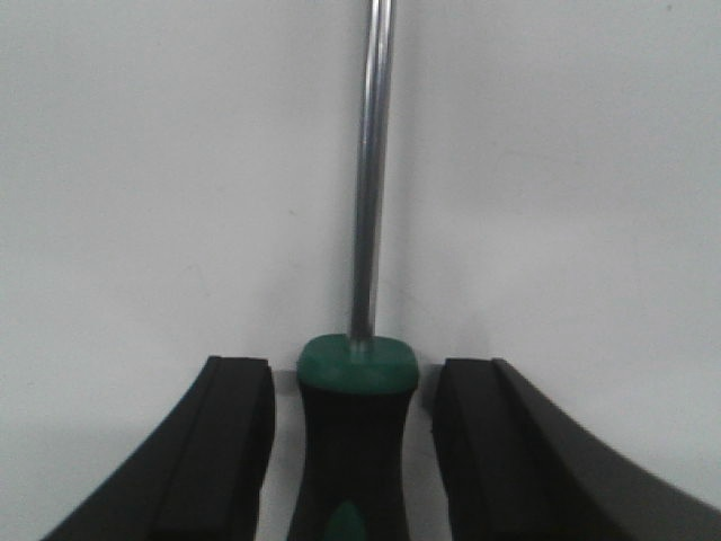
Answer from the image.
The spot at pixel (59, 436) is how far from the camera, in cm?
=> Looks like 14.3 centimetres.
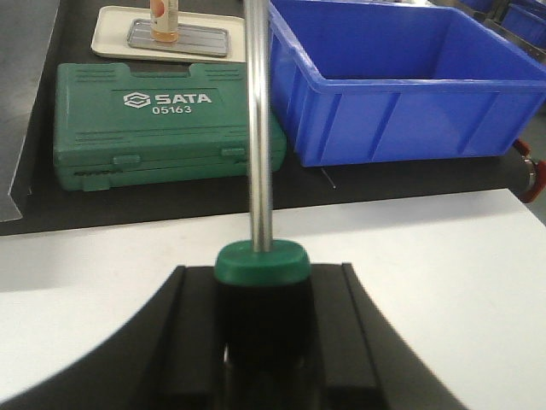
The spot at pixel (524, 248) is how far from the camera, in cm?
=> Looks like 72.7 centimetres.
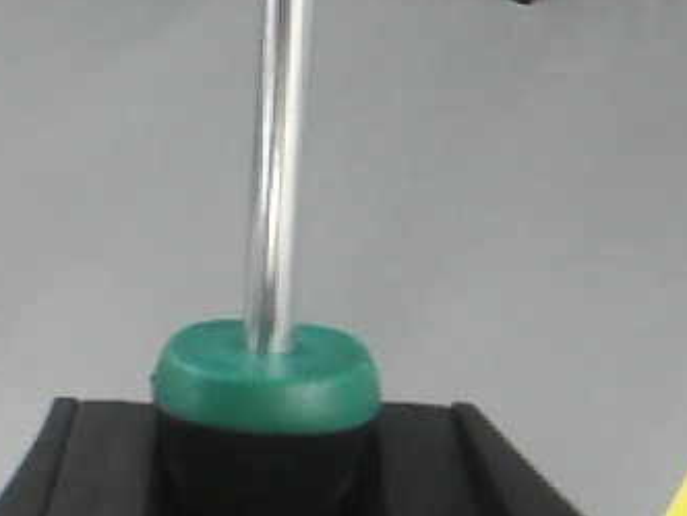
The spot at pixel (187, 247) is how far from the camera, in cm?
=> Looks like 156.7 centimetres.
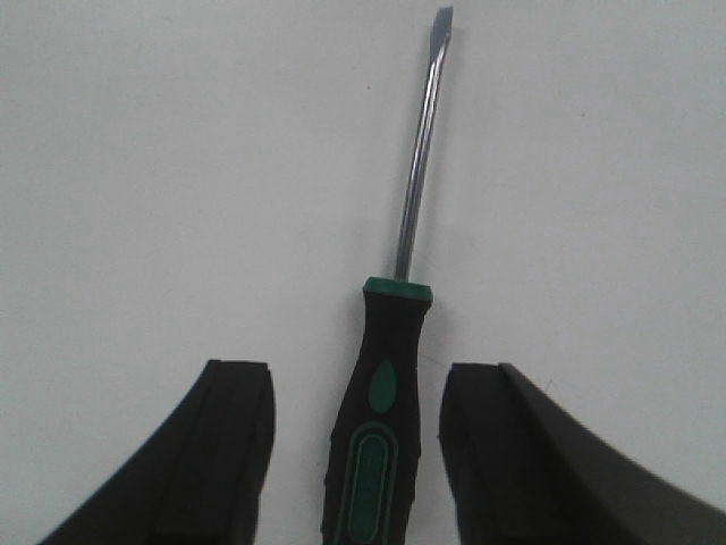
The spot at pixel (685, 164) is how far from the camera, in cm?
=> Looks like 21.5 centimetres.
